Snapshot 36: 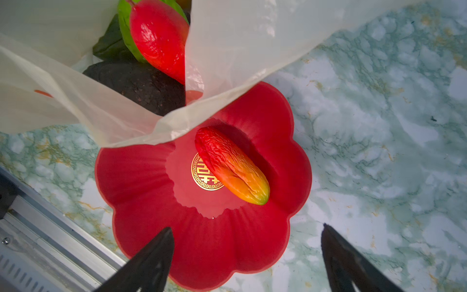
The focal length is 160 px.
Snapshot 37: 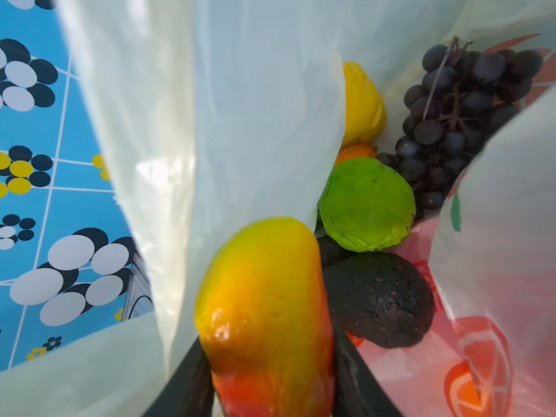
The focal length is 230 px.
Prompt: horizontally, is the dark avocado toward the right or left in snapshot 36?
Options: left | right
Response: left

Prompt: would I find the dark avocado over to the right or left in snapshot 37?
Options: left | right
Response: right

